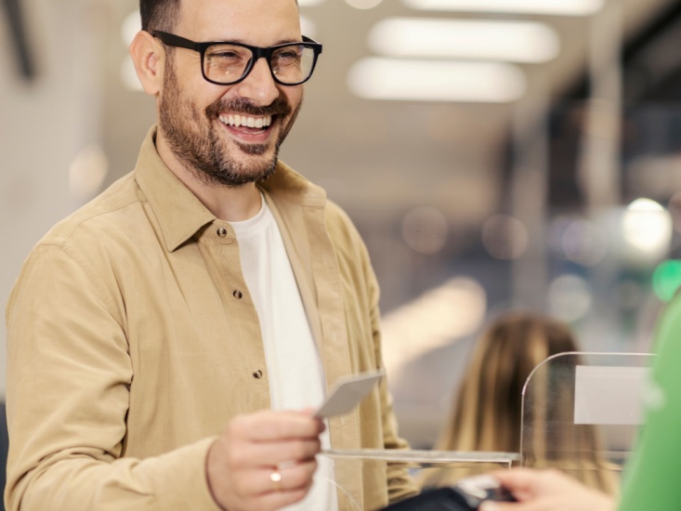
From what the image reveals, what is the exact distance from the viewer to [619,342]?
758 cm

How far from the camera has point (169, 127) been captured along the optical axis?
1.59m

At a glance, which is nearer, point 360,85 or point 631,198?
point 631,198

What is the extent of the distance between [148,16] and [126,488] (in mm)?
711

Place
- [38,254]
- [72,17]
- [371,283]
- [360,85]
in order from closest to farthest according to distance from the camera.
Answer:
[38,254]
[371,283]
[72,17]
[360,85]

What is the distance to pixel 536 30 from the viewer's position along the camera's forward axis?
8.46m

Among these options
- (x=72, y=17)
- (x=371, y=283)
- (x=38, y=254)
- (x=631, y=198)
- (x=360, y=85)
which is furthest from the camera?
(x=360, y=85)

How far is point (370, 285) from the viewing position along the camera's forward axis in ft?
6.05

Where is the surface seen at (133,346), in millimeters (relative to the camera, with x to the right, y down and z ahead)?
(-253, 111, 1414)

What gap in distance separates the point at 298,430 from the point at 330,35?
795 cm

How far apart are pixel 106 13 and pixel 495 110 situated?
4.93 meters

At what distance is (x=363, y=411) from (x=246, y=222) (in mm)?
322

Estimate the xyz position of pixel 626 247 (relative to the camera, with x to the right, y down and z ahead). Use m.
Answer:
(1.90, -0.05, 7.46)

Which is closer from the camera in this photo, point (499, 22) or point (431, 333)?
point (499, 22)

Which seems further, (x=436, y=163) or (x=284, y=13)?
(x=436, y=163)

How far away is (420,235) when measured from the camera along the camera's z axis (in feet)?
39.2

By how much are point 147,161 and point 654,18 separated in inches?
283

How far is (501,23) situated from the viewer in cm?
817

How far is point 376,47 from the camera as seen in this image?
9.11 meters

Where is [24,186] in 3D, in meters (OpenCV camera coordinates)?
(-1.53, -0.34, 5.65)

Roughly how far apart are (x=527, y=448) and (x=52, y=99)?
4938 millimetres

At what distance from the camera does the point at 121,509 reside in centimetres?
120

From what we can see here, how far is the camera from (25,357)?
1.37 m
